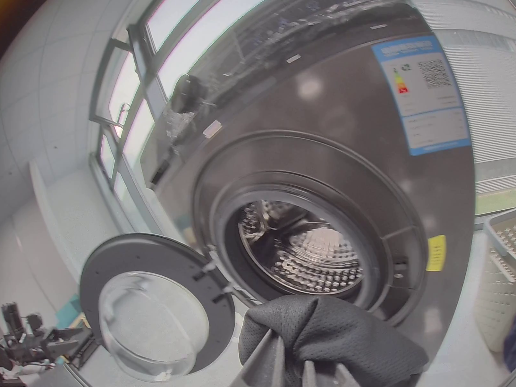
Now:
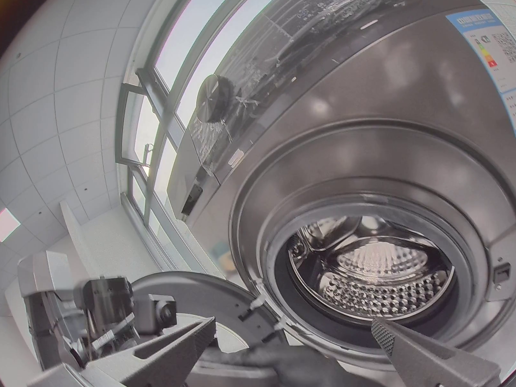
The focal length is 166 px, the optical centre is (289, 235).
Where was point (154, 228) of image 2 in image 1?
[120, 192]
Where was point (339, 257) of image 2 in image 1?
[291, 238]
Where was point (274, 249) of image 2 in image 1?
[223, 221]
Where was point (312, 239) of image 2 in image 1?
[269, 218]
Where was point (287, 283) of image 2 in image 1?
[237, 253]
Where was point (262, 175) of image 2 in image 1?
[216, 161]
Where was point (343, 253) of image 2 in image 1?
[295, 234]
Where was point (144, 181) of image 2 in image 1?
[115, 142]
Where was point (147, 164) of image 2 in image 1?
[120, 124]
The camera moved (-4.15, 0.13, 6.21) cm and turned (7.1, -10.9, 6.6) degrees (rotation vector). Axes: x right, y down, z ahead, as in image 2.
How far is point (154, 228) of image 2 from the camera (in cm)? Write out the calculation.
In image 1: (120, 192)
Lens distortion: too large to triangulate
Depth ≈ 283.8 cm
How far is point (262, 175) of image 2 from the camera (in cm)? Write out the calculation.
In image 1: (216, 161)
Lens distortion: too large to triangulate
Depth ≈ 19.2 cm
